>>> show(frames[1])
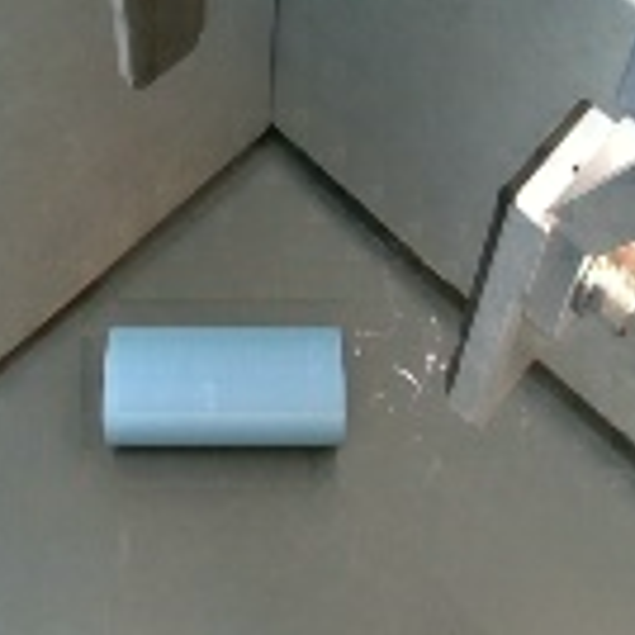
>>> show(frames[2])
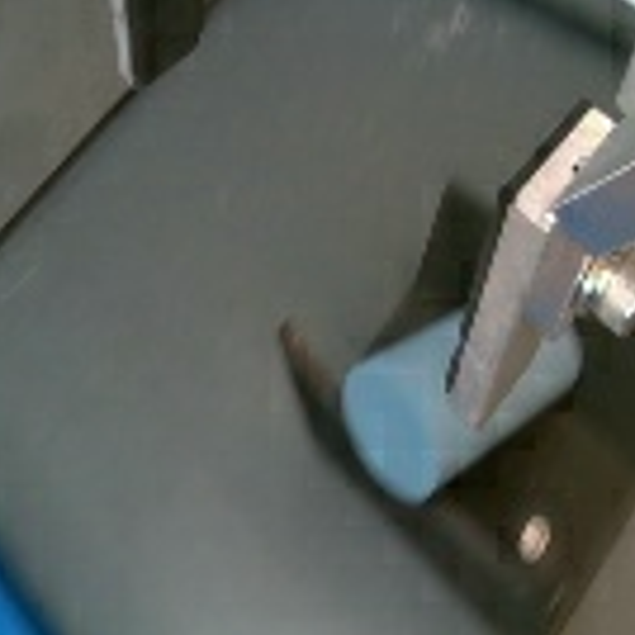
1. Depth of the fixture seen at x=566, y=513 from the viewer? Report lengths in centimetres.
30.6 centimetres
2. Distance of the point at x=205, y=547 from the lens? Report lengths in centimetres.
33.1 centimetres
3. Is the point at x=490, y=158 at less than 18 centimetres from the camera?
No
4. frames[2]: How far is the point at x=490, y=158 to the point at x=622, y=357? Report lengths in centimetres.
11.7 centimetres
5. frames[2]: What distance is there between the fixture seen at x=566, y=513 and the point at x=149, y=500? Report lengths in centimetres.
18.4 centimetres
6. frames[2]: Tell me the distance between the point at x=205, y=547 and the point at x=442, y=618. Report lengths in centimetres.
10.6 centimetres
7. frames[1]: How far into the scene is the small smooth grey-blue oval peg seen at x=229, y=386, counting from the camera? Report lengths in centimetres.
30.4 centimetres
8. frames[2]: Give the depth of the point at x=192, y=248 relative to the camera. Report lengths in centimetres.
40.1 centimetres
